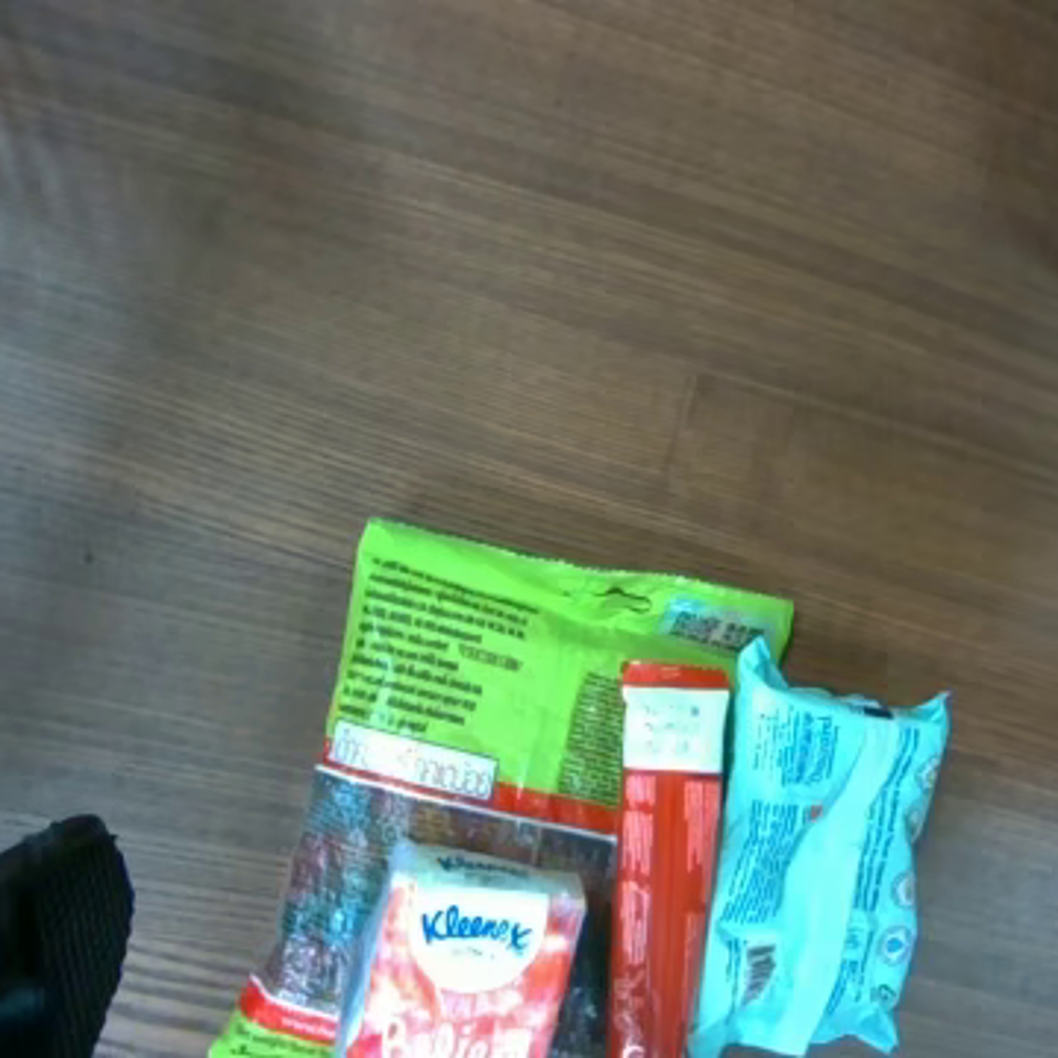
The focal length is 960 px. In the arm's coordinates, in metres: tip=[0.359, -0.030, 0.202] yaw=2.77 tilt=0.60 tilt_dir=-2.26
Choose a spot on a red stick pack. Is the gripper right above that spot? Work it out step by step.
Red stick pack: at (668, 806)
Where the gripper would land: (464, 713)
Error right in the picture ≈ 0.060 m
Error up in the picture ≈ -0.027 m
Picture right, in the arm's axes = (cos(yaw), sin(yaw)) = (cos(2.77), sin(2.77)) = (-0.932, 0.363)
Picture up, in the arm's axes = (-sin(yaw), cos(yaw)) = (-0.363, -0.932)
Move = error right × picture right + error up × picture up = 0.060 × (-0.932, 0.363) + (-0.027) × (-0.363, -0.932) = (-0.046, 0.047) m
New position = tip + move = (0.359, -0.030) + (-0.046, 0.047) = (0.313, 0.017) m
Distance to move = √((-0.046)² + 0.047²) = 0.066 m
Lined up (within 0.02 m)? 0.066 ≥ 0.02, so no
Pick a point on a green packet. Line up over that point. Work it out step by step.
Green packet: at (498, 633)
Where the gripper would land: (464, 713)
Error right in the picture ≈ 0.009 m
Error up in the picture ≈ 0.023 m
Picture right, in the arm's axes = (cos(yaw), sin(yaw)) = (cos(2.77), sin(2.77)) = (-0.932, 0.363)
Picture up, in the arm's axes = (-sin(yaw), cos(yaw)) = (-0.363, -0.932)
Move = error right × picture right + error up × picture up = 0.009 × (-0.932, 0.363) + 0.023 × (-0.363, -0.932) = (-0.017, -0.018) m
New position = tip + move = (0.359, -0.030) + (-0.017, -0.018) = (0.342, -0.048) m
Distance to move = √((-0.017)² + (-0.018)²) = 0.025 m
Lined up before moving (within 0.02 m)? 0.025 ≥ 0.02, so no
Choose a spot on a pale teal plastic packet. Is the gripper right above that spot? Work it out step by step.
Pale teal plastic packet: at (830, 753)
Where the gripper would land: (464, 713)
Error right in the picture ≈ 0.109 m
Error up in the picture ≈ -0.012 m
Picture right, in the arm's axes = (cos(yaw), sin(yaw)) = (cos(2.77), sin(2.77)) = (-0.932, 0.363)
Picture up, in the arm's axes = (-sin(yaw), cos(yaw)) = (-0.363, -0.932)
Move = error right × picture right + error up × picture up = 0.109 × (-0.932, 0.363) + (-0.012) × (-0.363, -0.932) = (-0.097, 0.051) m
New position = tip + move = (0.359, -0.030) + (-0.097, 0.051) = (0.262, 0.021) m
Distance to move = √((-0.097)² + 0.051²) = 0.110 m
Lined up (within 0.02 m)? 0.110 ≥ 0.02, so no
